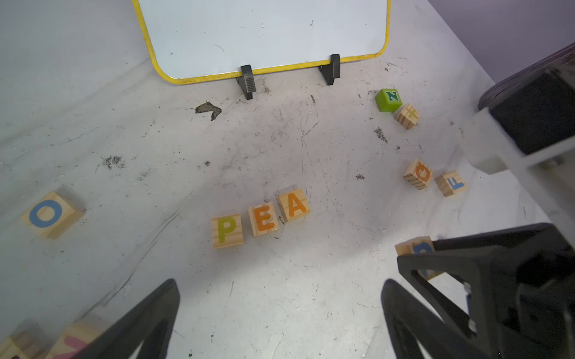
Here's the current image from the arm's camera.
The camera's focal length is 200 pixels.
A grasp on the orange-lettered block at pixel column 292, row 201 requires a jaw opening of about 32 mm.
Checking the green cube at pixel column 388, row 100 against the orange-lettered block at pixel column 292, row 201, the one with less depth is the orange-lettered block.
